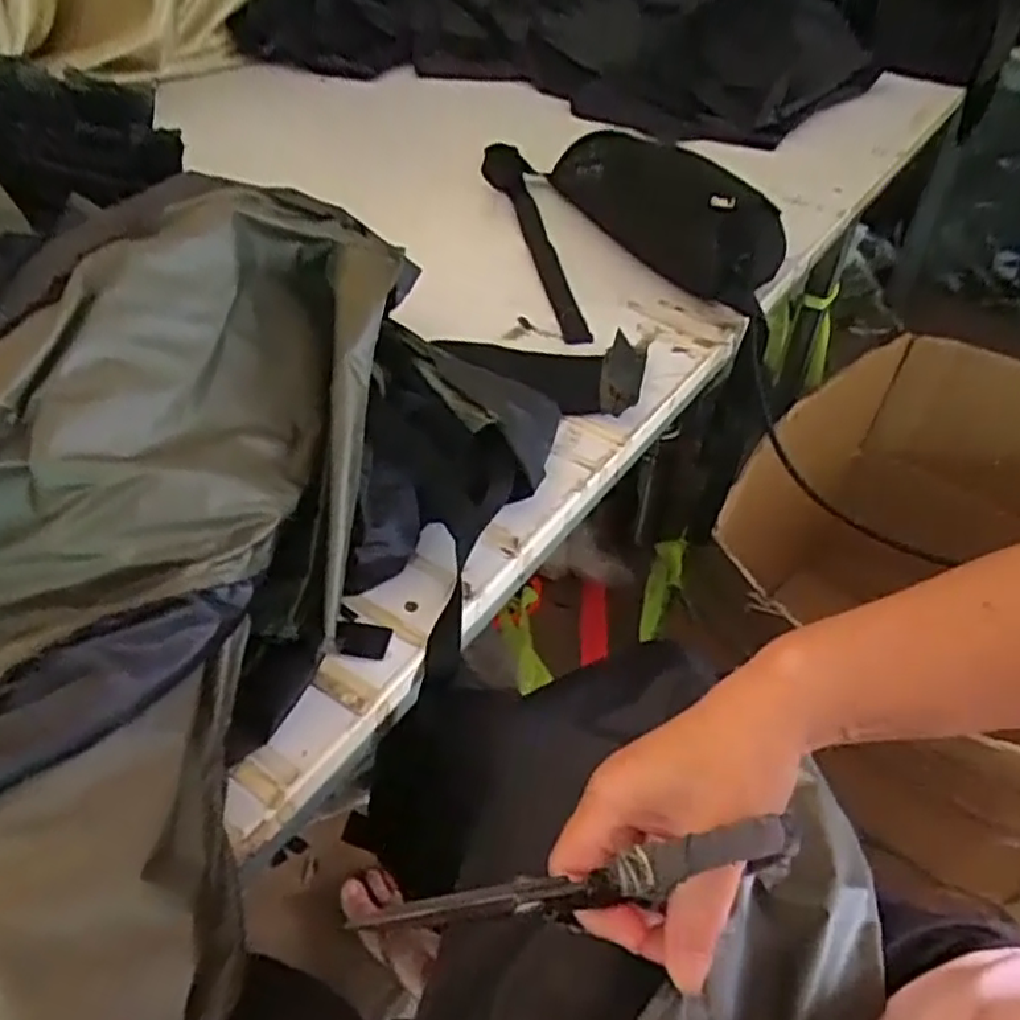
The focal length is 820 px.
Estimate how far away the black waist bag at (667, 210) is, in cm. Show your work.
Edges: (573, 142), (774, 277)
True size: about 24.4 cm
Apparent size = sqrt((774 - 573)^2 + (277 - 142)^2) = 242 px
Depth = focal length * true size / apparent size = 820 * 24.4 / 242 = 82.7 cm
